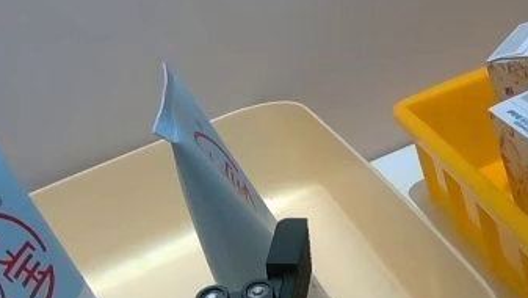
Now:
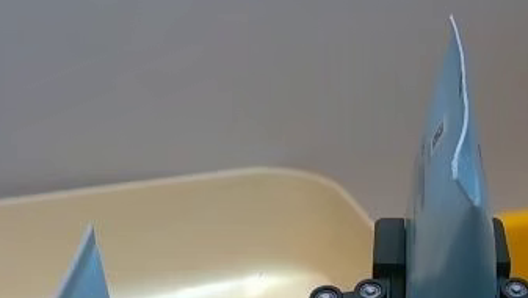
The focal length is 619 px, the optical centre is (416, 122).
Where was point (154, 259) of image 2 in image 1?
[176, 206]
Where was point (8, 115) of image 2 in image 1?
[22, 122]
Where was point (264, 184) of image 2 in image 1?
[242, 121]
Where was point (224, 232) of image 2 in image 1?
hidden
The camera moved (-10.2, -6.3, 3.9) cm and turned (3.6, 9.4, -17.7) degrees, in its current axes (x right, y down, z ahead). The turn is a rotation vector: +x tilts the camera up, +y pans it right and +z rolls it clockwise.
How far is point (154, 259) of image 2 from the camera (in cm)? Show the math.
In image 1: (176, 206)
Lens distortion: small
Without the rotation = (176, 206) rotated by (-3.6, -9.4, 17.7) degrees = (27, 153)
Disparity in x = 27 − 154 = -127 px
Pixels from centre = 27 − 416 = -389 px
Depth = (focal length × move right − pixels from centre × move ahead) / disparity = (619 × (-10.2) − (-389) × 3.9) / (-127) = (-6313.8 − (-1517.1)) / (-127) = -4796.7 / (-127) = 37.8 cm
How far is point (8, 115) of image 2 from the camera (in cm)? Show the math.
In image 1: (22, 122)
Lens distortion: too large to triangulate
Depth by eye ≈ 33.1 cm
